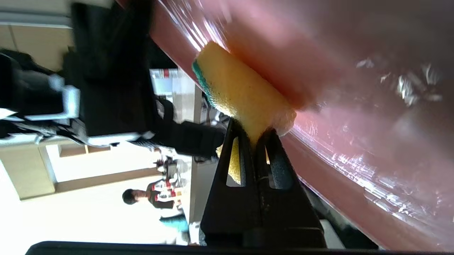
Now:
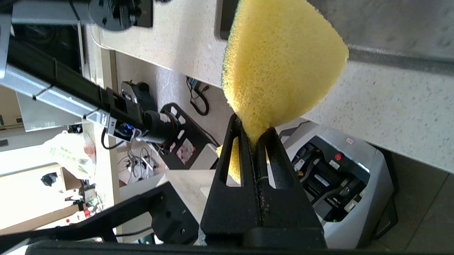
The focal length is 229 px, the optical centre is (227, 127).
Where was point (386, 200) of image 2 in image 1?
out of view
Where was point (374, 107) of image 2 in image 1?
out of view
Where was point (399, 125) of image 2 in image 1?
out of view
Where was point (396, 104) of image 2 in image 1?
out of view
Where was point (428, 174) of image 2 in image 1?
out of view
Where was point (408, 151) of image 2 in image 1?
out of view
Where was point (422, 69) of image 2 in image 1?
out of view
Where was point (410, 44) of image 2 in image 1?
out of view
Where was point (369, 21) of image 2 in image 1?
out of view
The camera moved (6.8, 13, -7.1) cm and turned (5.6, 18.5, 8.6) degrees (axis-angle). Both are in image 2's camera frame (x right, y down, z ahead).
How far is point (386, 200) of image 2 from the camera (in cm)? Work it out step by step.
In image 1: out of view, so can't triangulate
Estimated depth ~ 88.1 cm
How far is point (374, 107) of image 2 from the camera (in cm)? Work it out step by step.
In image 1: out of view, so can't triangulate
Estimated depth ~ 30.8 cm
